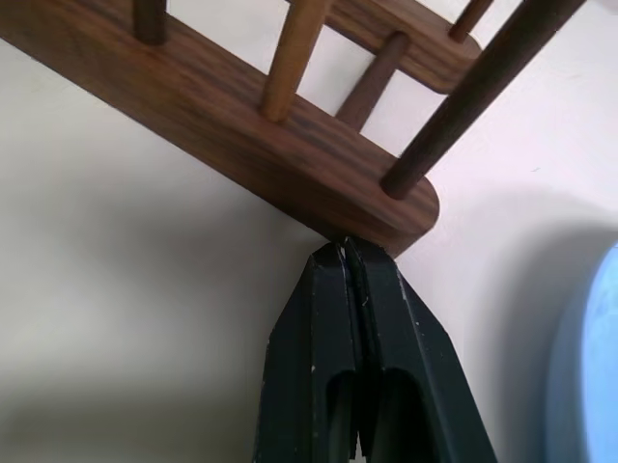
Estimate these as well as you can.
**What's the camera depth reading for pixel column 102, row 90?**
about 10.3 centimetres

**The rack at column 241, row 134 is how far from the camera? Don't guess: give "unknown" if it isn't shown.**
about 9.3 centimetres

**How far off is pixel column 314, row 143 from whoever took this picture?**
about 9.5 centimetres

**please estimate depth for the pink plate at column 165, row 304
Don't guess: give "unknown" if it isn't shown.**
unknown

